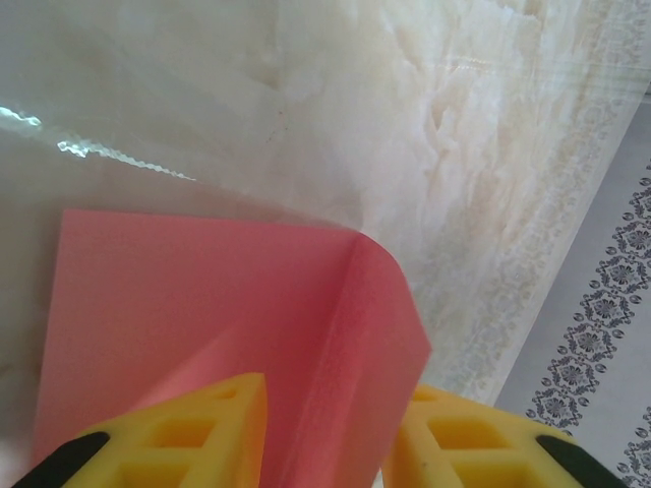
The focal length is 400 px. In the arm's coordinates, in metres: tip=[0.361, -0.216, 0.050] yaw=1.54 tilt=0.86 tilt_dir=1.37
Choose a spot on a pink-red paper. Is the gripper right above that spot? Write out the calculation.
Pink-red paper: pixel (170, 305)
Where the gripper would land: (232, 326)
Offset right in the image: about -0.015 m
Offset up in the image: about 0.018 m
Image right, in the arm's axes = (cos(yaw), sin(yaw)) = (cos(1.54), sin(1.54)) = (0.031, 1.000)
Image up, in the arm's axes = (-sin(yaw), cos(yaw)) = (-1.000, 0.031)
Move = offset right * image right + offset up * image up = -0.015 * (0.031, 1.000) + 0.018 * (-1.000, 0.031) = (-0.018, -0.014) m
New position = tip + move = (0.361, -0.216) + (-0.018, -0.014) = (0.343, -0.230) m
Length of the move = sqrt((-0.018)^2 + (-0.014)^2) = 0.023 m
Lined up (within 0.02 m)? 0.023 >= 0.02, so no
